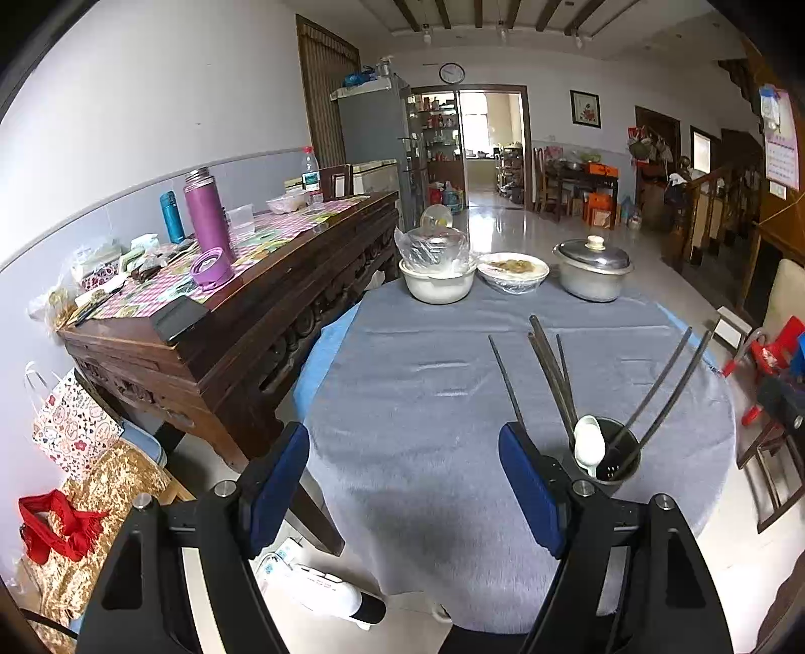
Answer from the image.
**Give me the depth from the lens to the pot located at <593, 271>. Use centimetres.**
59.5 centimetres

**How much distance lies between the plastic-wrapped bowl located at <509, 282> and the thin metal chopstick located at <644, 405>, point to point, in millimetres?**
516 millimetres

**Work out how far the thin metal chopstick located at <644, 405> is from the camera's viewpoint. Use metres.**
0.239 metres

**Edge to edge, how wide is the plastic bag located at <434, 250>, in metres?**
0.152 metres

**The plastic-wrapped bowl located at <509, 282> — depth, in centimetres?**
70.9 centimetres

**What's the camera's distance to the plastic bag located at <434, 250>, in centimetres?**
63.2 centimetres

